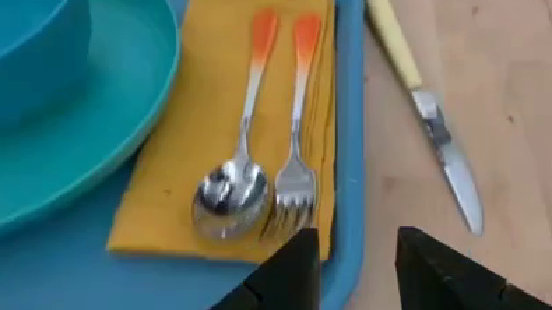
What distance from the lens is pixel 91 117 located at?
310 millimetres

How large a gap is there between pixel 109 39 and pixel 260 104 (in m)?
0.13

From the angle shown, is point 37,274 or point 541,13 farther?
point 541,13

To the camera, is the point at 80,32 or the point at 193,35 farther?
the point at 193,35

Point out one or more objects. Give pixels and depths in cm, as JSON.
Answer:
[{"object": "knife", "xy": [429, 123], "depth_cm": 28.8}, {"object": "orange-handled spoon", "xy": [229, 194], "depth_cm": 24.4}, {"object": "turquoise plate", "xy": [4, 179], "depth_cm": 28.9}, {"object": "yellow napkin", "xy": [178, 151], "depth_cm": 28.6}]

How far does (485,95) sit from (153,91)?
0.23 meters

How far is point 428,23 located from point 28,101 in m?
0.28

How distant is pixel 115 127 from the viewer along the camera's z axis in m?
0.30

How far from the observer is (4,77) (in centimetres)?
24.5

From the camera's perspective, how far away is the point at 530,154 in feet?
0.89

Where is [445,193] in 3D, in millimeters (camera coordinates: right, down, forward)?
(102, 23, 262)

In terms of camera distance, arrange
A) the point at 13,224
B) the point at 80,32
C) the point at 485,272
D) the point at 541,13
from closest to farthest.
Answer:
the point at 485,272 < the point at 13,224 < the point at 80,32 < the point at 541,13

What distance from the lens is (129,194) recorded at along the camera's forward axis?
26.9cm

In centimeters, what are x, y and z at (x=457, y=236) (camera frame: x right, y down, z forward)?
(10.3, 4.6, 24.5)

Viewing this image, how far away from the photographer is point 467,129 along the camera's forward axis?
0.943ft

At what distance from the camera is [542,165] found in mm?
265

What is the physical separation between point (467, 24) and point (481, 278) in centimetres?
32.3

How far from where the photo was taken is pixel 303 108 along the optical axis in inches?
11.56
